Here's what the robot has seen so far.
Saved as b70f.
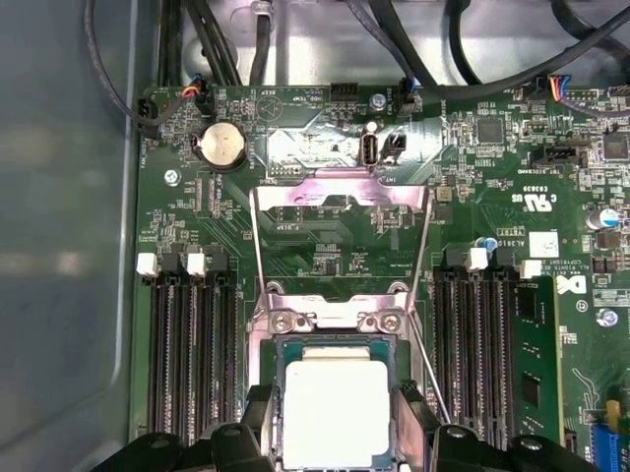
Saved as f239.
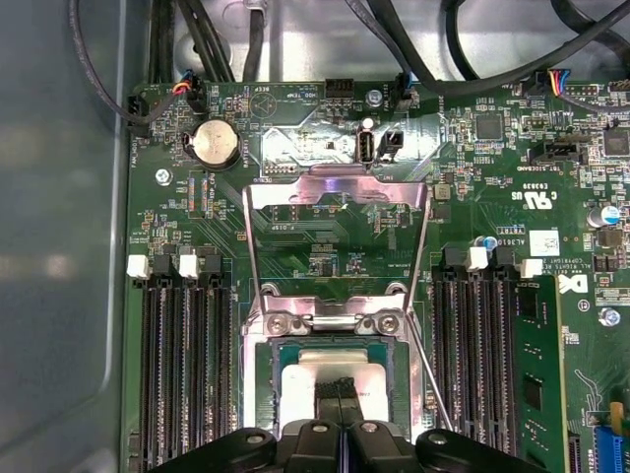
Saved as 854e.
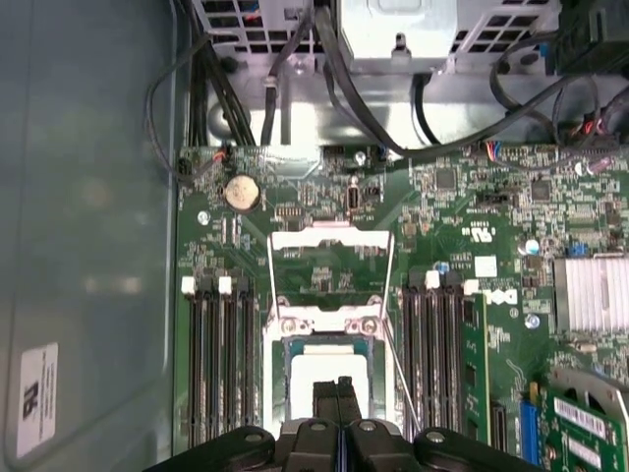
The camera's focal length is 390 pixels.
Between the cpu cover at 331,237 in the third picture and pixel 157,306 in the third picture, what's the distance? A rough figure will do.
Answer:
105 mm.
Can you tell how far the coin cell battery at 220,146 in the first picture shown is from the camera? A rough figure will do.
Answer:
175 mm.
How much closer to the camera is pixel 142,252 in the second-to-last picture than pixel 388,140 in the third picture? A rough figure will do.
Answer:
36 mm.
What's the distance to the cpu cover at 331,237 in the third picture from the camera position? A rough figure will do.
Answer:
232 mm.
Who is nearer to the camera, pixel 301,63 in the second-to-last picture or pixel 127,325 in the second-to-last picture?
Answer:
Pixel 127,325 in the second-to-last picture.
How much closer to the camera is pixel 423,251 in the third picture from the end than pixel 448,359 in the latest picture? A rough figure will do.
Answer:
48 mm.
